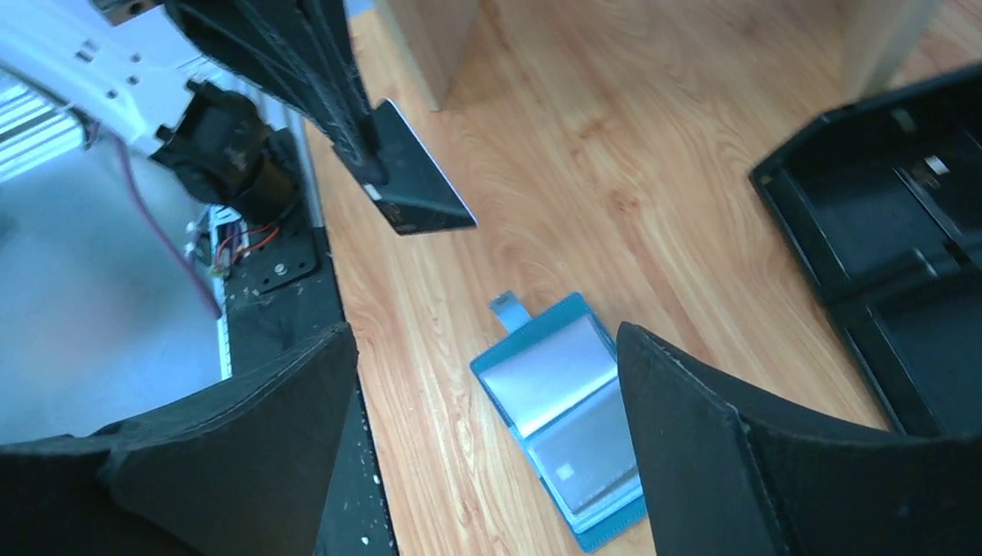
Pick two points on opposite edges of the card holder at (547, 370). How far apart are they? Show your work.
True span: about 18.2 cm
Opposite edges: (505, 294), (642, 517)
Span in pixels = sqrt((642 - 505)^2 + (517 - 294)^2) = 262 px
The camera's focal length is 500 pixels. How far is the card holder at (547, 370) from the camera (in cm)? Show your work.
Distance from the camera = focal length * true span / span in pixels = 500 * 18.2 / 262 = 34.7 cm
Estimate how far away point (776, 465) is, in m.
0.07
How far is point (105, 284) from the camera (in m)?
0.55
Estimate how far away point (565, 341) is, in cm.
37.5
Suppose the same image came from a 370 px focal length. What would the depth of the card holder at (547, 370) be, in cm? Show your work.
Distance from the camera = focal length * true span / span in pixels = 370 * 18.2 / 262 = 25.7 cm
